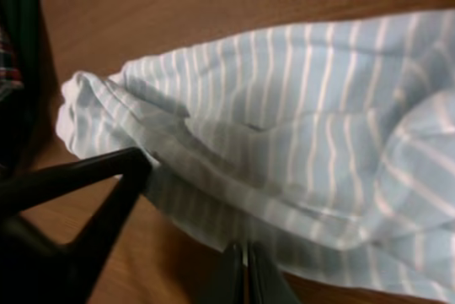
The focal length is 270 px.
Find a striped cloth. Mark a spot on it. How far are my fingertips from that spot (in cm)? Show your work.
Where the fingertips would meet: pixel (250, 251), depth ≈ 9.5 cm
Striped cloth: pixel (327, 133), depth ≈ 11.1 cm
Forward = object depth - fingertip depth = 11.1 - 9.5 = 1.6 cm
Right of the fingertips ≈ 3.1 cm
Down from the fingertips ≈ -4.2 cm
Straight-line distance = sqrt(forward^2 + right^2 + down^2) = sqrt(1.6^2 + 3.1^2 + (-4.2)^2) = 5.5 cm
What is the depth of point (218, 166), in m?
0.136
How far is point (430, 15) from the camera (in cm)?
9.6
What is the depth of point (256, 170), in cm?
12.9
